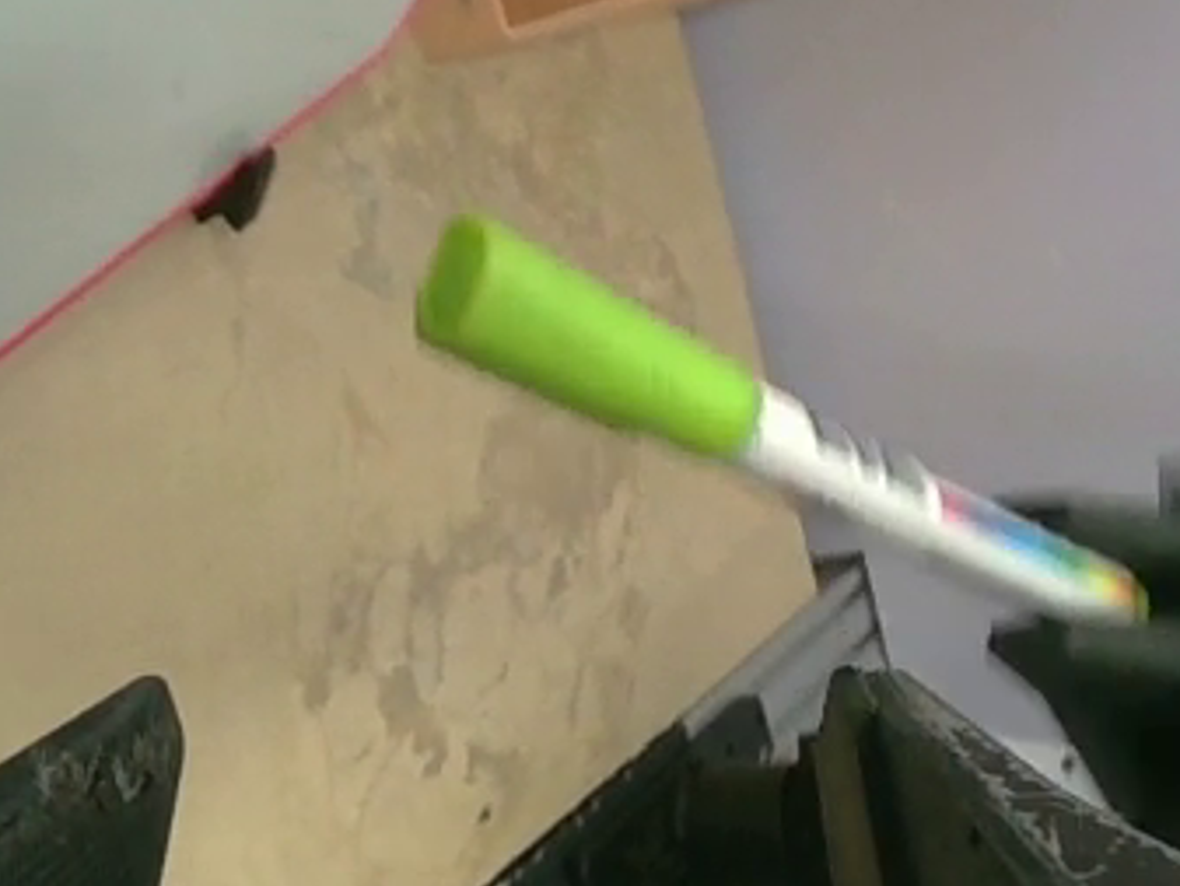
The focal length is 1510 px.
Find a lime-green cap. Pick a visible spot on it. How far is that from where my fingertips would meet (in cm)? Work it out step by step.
Where the fingertips would meet: at (527, 708), depth ≈ 14.8 cm
Lime-green cap: at (526, 316), depth ≈ 13.3 cm
Forward = object depth − fingertip depth = 13.3 − 14.8 = -1.5 cm
Right of the fingertips ≈ 0.1 cm
Down from the fingertips ≈ -3.7 cm
Distance = √(forward² + right² + down²) = √((-1.5)² + 0.1² + (-3.7)²) = 4.0 cm
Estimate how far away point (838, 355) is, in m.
0.941
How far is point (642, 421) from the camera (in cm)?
14.7
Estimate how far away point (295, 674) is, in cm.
52.5
